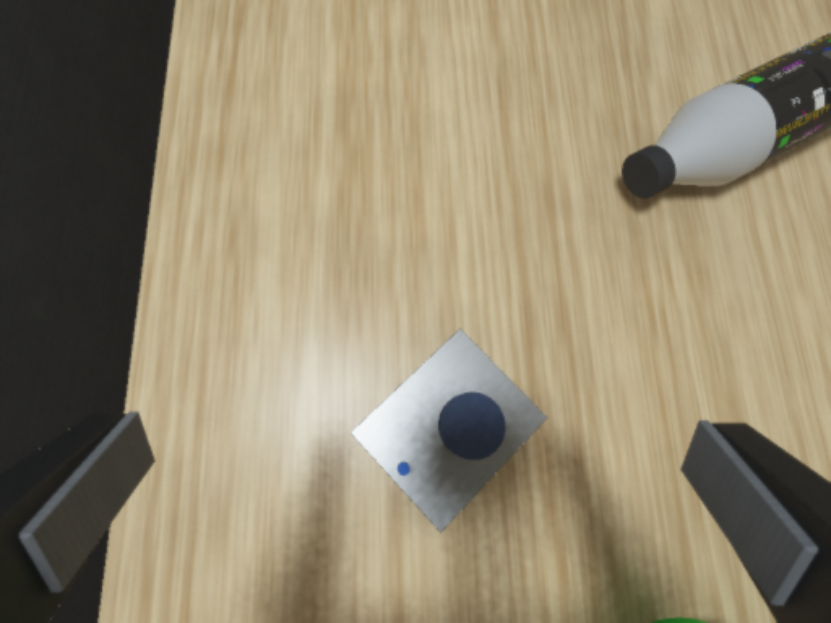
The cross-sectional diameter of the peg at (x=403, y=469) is 0.3 in.
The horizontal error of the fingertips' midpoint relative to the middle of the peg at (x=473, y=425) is 1.7 in.
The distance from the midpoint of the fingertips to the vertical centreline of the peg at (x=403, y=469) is 0.9 in.
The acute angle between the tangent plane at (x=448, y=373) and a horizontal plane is 0 deg.
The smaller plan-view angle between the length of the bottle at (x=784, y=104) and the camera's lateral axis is 29 deg.
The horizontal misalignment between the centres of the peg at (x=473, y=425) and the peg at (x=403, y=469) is 1.8 in.
